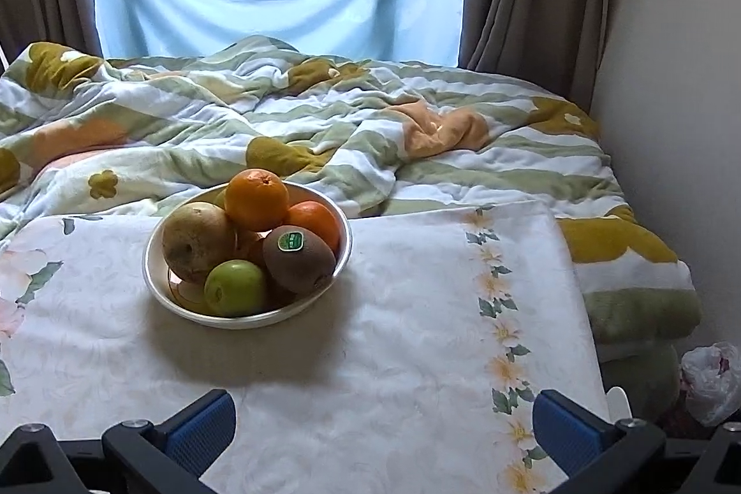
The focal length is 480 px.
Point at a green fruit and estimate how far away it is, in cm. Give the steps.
Position in the image: (237, 285)
Opposite edges: (234, 259), (234, 316)
Size in pixels = 316 - 259 = 57 px
True size: about 4.4 cm
Distance = focal length * true size / size in pixels = 480 * 4.4 / 57 = 37.1 cm
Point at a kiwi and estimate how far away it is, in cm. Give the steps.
Position in the image: (297, 257)
Opposite edges: (270, 232), (322, 284)
Size in pixels = sqrt((322 - 270)^2 + (284 - 232)^2) = 74 px
True size: about 5.7 cm
Distance = focal length * true size / size in pixels = 480 * 5.7 / 74 = 37.0 cm
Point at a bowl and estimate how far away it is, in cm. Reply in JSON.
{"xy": [159, 280], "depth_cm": 38.8}
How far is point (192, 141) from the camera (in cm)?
88.3
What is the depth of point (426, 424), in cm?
33.4
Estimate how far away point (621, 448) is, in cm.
7.8
